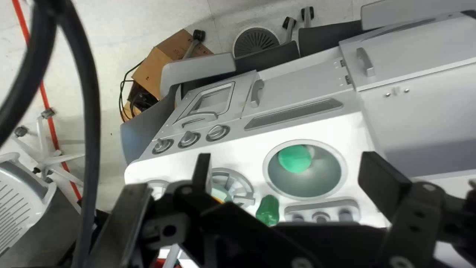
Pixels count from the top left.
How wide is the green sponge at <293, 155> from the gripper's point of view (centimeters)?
Approx. 6.1 centimeters
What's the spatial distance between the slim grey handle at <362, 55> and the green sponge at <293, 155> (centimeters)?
Approx. 27.8 centimeters
